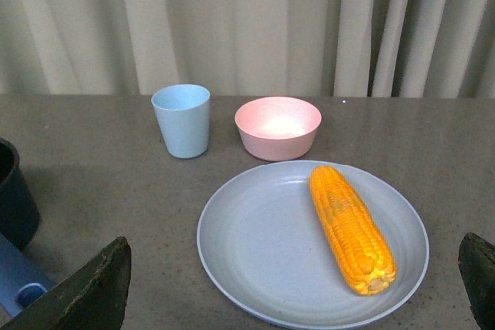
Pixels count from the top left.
From the look of it, the corn located at <364, 256> is 33.7 cm from the camera.
The pot handle located at <12, 277> lies at roughly 27.6 cm from the camera.
Side to side, the width of the corn located at <364, 256> is about 4.5 cm.
